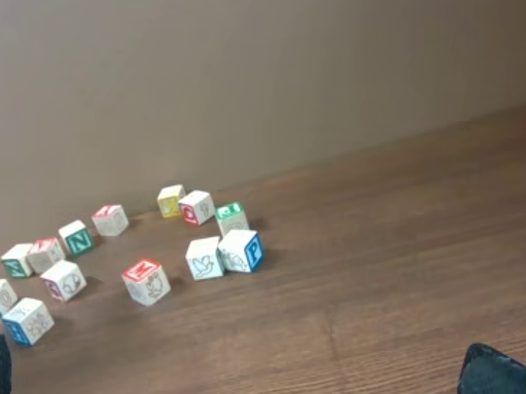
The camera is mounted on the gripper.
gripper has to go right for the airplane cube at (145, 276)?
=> No
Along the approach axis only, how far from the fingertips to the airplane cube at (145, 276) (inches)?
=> ~11.5 in
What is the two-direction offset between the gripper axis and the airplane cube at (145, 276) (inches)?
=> Left 3.4 in, down 7.1 in
